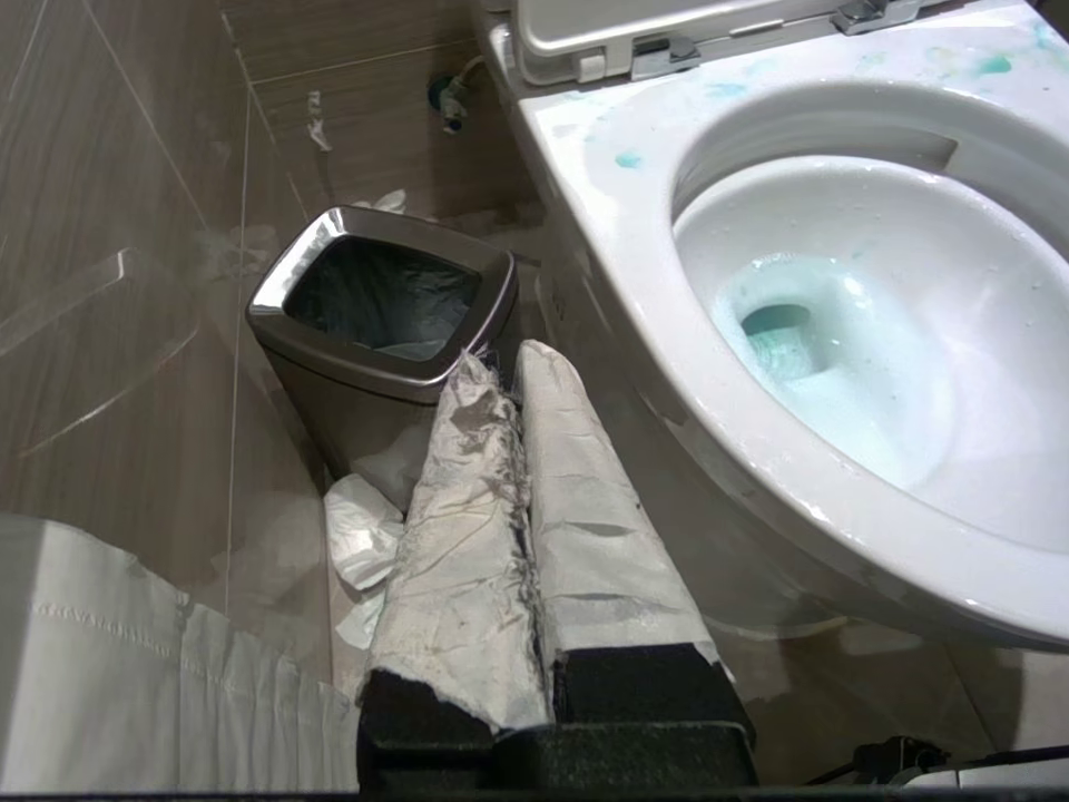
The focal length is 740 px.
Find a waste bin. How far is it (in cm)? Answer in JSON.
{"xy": [386, 291], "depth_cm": 74.8}
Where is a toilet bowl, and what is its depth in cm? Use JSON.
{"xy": [846, 299], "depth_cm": 58.5}
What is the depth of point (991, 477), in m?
0.489
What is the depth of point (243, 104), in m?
0.891
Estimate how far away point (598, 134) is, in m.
0.549
